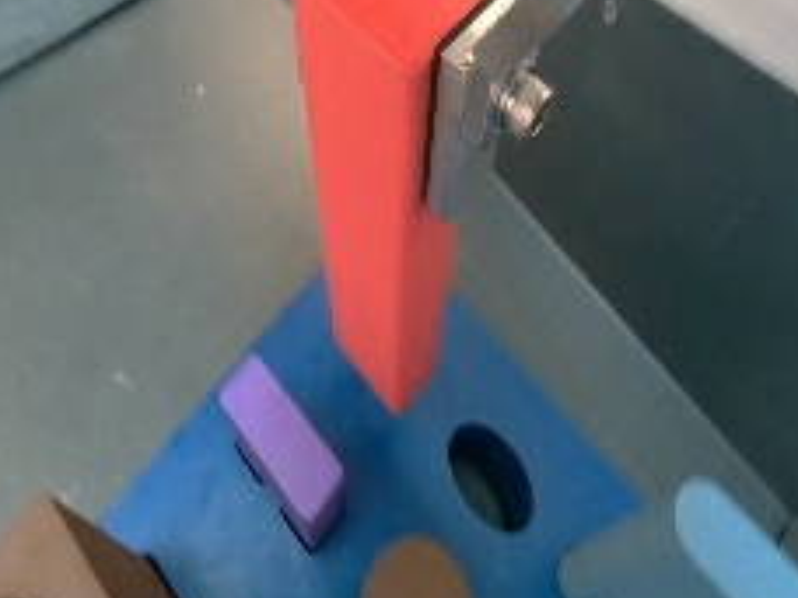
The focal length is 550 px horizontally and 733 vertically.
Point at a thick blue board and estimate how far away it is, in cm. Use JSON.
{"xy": [250, 585], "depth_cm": 23.8}
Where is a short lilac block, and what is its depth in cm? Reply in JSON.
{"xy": [274, 435], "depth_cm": 21.5}
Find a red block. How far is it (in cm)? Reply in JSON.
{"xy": [372, 1], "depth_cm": 11.6}
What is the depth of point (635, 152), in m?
0.32
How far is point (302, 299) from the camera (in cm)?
29.6
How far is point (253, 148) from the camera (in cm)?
39.7
